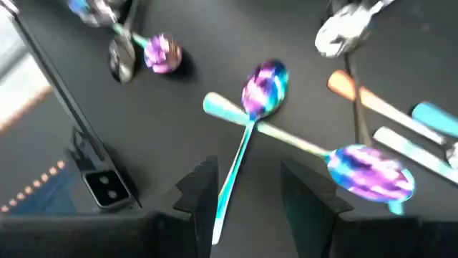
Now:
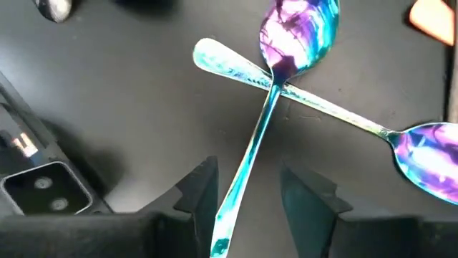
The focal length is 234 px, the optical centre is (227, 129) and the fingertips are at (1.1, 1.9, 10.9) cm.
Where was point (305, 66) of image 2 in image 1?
[269, 110]
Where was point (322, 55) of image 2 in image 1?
[280, 104]
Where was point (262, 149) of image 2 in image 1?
[243, 163]
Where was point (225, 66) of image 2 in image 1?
[221, 110]
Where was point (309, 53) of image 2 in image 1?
[272, 102]
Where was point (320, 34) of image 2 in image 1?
[278, 92]
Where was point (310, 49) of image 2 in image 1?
[273, 100]
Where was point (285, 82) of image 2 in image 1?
[257, 120]
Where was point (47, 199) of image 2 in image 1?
[106, 190]
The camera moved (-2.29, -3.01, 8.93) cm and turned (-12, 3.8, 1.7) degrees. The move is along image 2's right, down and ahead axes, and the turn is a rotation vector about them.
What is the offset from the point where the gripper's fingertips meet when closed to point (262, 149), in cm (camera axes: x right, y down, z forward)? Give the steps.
Same point in image 1: (243, 163)
Lens distortion: small
With the camera's turn undone = (243, 163) rotated by (12, -3.8, -1.7) degrees = (228, 113)
Disparity in y = 113 - 149 = -36 px
Pixels from centre = 113 - 129 = -16 px
Depth = (focal length * move down - pixels from centre * move ahead) / disparity = (234 * (-3.01) - (-16) * 8.93) / (-36) = (-704.34 - (-142.88)) / (-36) = -561.46 / (-36) = 15.6 cm
Right of the camera = (x - centre x) * depth / focal length = (262 - 227) * 15.6 / 234 = 2.3 cm
Down from the camera = (y - centre y) * depth / focal length = (149 - 129) * 15.6 / 234 = 1.3 cm
From the fingertips = (right, down, depth) - fingertips = (2.3, 1.3, 15.6) - (1.1, 1.9, 10.9) = (1.2, -0.6, 4.7) cm
If I closed now, would that point be between the fingertips? no
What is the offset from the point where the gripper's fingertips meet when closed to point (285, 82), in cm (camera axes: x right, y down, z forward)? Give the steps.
Same point in image 1: (257, 120)
Lens distortion: small
With the camera's turn undone = (257, 120) rotated by (12, -3.8, -1.7) degrees = (241, 69)
Disparity in x = 241 - 285 = -44 px
Pixels from centre = 241 - 227 = 14 px
Depth = (focal length * move right - pixels from centre * move ahead) / disparity = (234 * (-2.29) - 14 * 8.93) / (-44) = (-535.86 - 125.02) / (-44) = -660.88 / (-44) = 15.0 cm
Right of the camera = (x - centre x) * depth / focal length = (285 - 227) * 15.0 / 234 = 3.7 cm
Down from the camera = (y - centre y) * depth / focal length = (82 - 129) * 15.0 / 234 = -3.0 cm
From the fingertips = (right, down, depth) - fingertips = (3.7, -3.0, 15.0) - (1.1, 1.9, 10.9) = (2.6, -4.9, 4.1) cm
If I closed now, would that point be between the fingertips? no
